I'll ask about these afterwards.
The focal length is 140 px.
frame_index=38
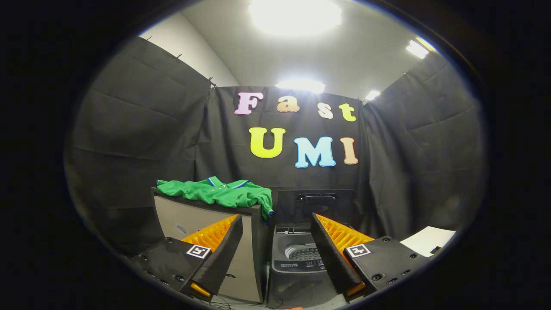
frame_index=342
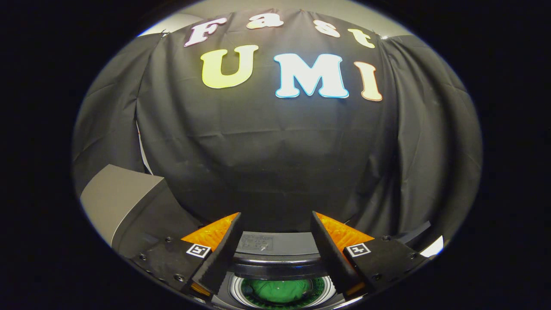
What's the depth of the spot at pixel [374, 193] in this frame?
813 mm
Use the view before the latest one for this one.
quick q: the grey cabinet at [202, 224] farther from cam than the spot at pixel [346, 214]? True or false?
false
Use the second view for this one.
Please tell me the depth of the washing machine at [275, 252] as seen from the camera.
254 mm
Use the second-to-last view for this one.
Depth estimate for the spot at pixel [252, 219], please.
296 mm
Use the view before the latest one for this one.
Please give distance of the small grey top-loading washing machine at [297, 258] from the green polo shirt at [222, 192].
425 mm
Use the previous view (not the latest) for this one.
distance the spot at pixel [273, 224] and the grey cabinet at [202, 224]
357 mm
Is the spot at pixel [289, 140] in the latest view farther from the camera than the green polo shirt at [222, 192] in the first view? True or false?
true
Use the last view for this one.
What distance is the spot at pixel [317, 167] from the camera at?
734 mm
